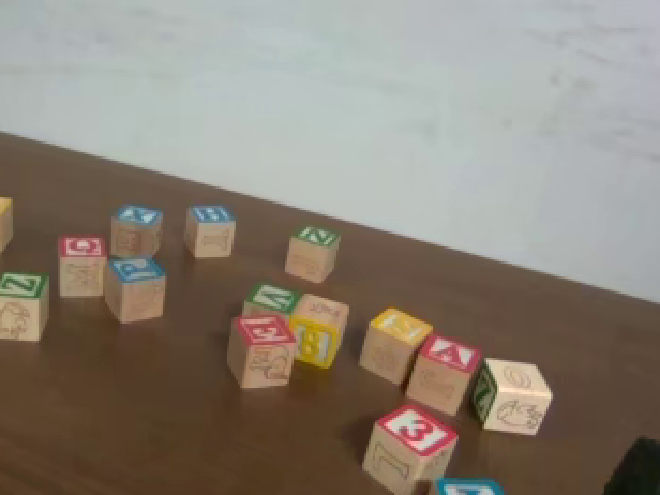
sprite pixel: Not visible.
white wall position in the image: 376,41
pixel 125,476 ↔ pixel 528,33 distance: 17.2 in.
